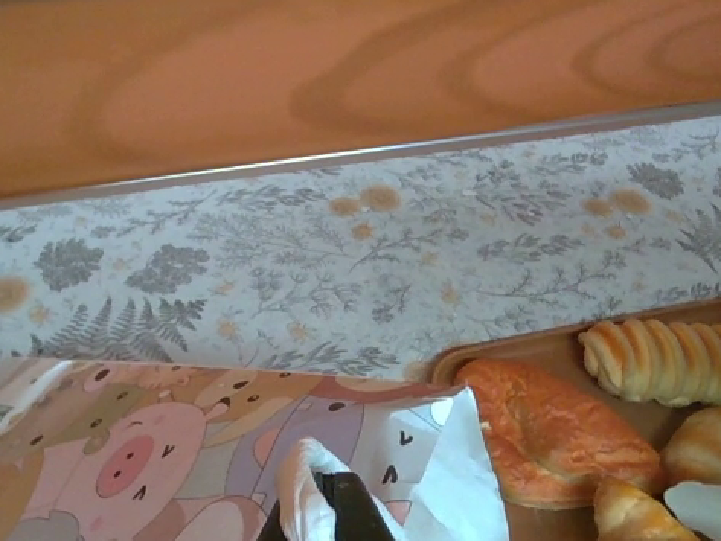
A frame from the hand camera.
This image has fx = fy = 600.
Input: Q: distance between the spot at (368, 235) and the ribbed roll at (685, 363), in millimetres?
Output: 277 mm
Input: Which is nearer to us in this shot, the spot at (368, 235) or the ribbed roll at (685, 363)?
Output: the ribbed roll at (685, 363)
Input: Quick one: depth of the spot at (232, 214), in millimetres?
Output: 569 mm
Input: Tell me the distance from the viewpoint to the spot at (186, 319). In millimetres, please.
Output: 476 mm
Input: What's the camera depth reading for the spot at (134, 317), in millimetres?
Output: 472 mm
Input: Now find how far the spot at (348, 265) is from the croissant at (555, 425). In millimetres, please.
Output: 225 mm
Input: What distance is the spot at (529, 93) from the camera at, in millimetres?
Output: 720 mm
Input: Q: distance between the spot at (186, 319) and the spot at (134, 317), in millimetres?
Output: 42 mm
